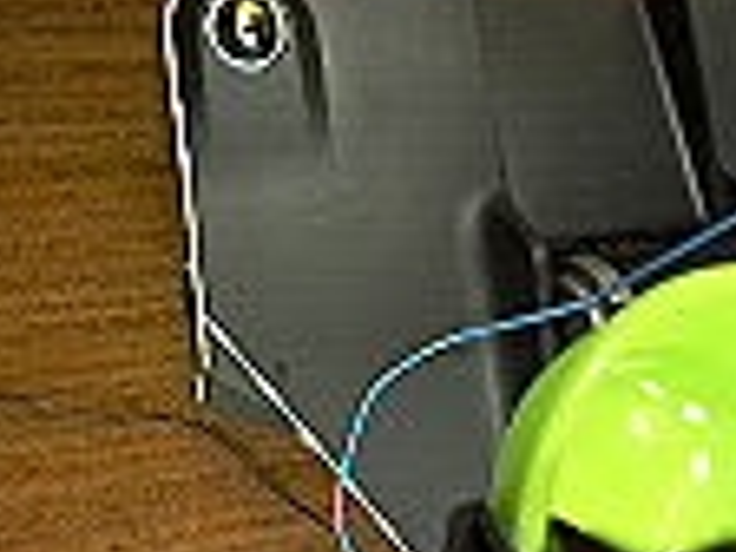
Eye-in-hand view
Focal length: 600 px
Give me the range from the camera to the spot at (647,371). 149 mm
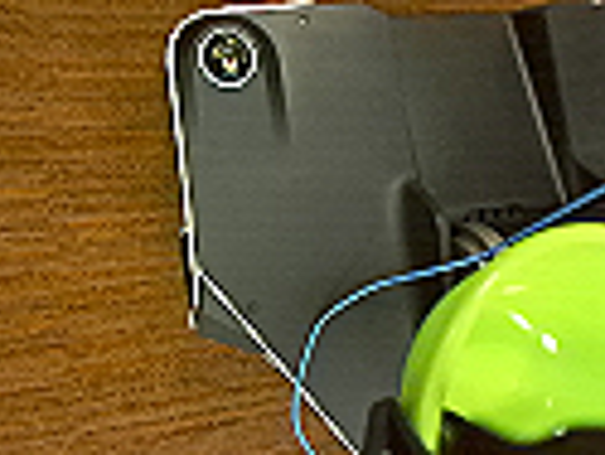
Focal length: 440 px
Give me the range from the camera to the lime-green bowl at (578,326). 139 mm
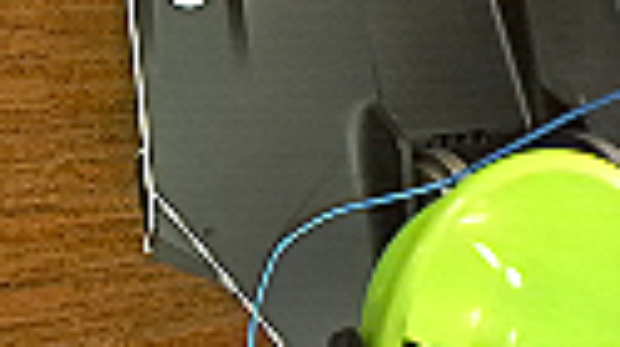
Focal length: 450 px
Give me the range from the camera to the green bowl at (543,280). 151 mm
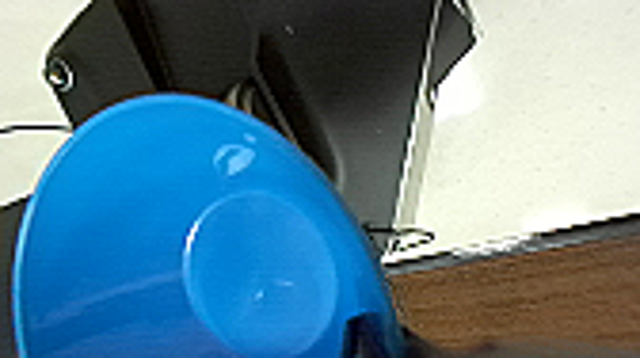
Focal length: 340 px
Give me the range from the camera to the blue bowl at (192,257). 178 mm
